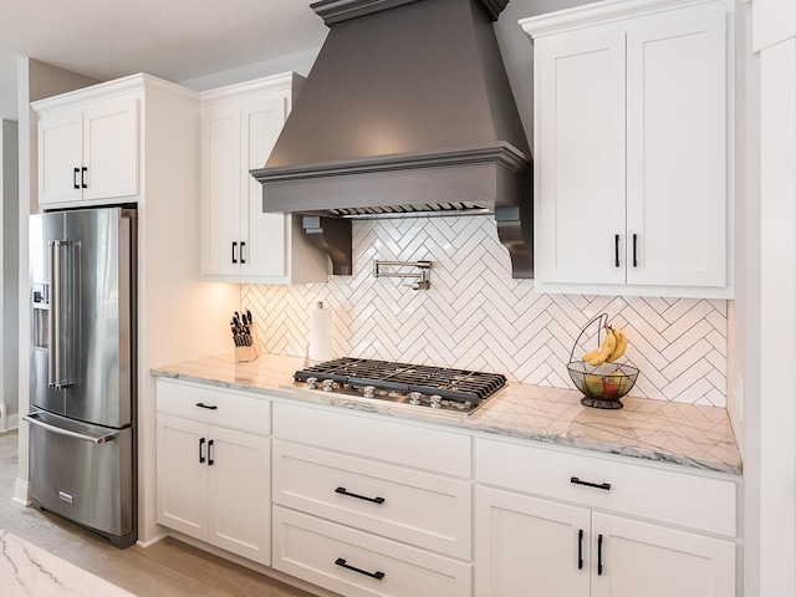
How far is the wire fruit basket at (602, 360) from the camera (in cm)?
203.7
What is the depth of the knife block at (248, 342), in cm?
297.5
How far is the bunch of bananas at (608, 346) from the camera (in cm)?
202.5
